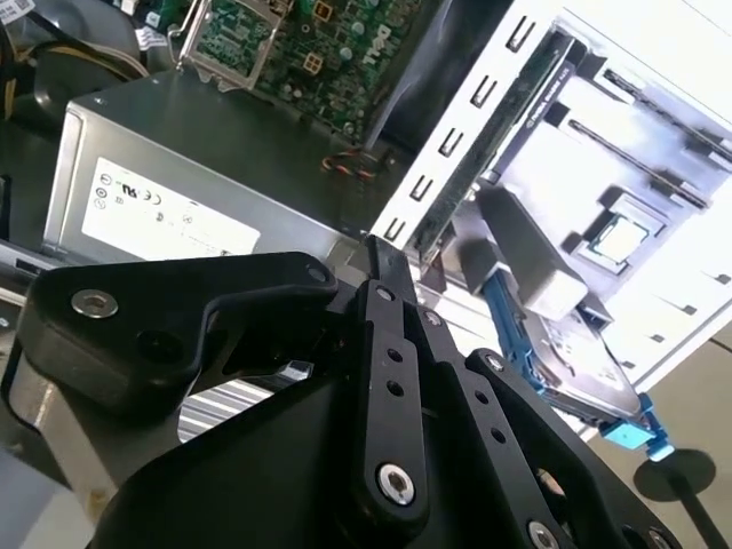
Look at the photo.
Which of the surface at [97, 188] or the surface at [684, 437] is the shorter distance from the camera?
The surface at [97, 188]
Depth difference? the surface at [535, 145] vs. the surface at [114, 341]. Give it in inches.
10.9 inches
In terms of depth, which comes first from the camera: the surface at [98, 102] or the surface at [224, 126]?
The surface at [98, 102]
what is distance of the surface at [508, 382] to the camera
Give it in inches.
4.2 inches
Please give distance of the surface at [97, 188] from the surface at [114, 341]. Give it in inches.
6.8 inches
